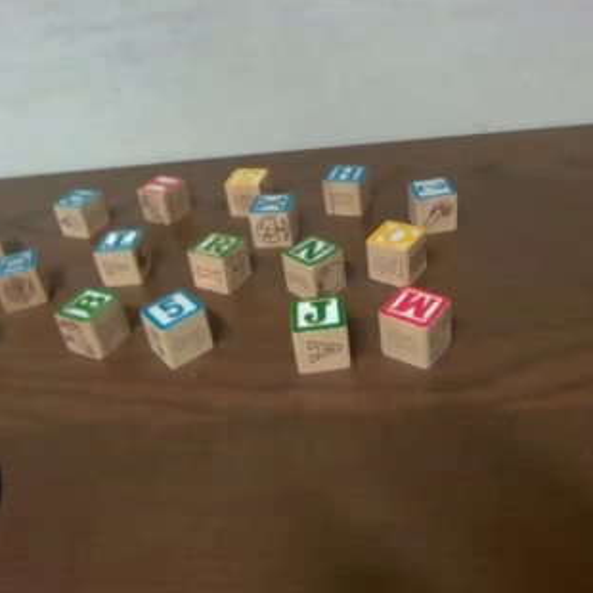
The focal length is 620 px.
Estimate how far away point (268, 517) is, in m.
0.274
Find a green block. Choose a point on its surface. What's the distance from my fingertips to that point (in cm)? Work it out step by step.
Where the fingertips would meet: at (297, 473), depth ≈ 9.5 cm
Green block: at (318, 314), depth ≈ 34.0 cm
Forward = object depth - fingertip depth = 34.0 - 9.5 = 24.5 cm
Right of the fingertips ≈ 1.1 cm
Down from the fingertips ≈ 0.3 cm
Distance = √(forward² + right² + down²) = √(24.5² + 1.1² + 0.3²) = 24.5 cm
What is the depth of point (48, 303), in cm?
44.3
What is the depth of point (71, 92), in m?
0.602
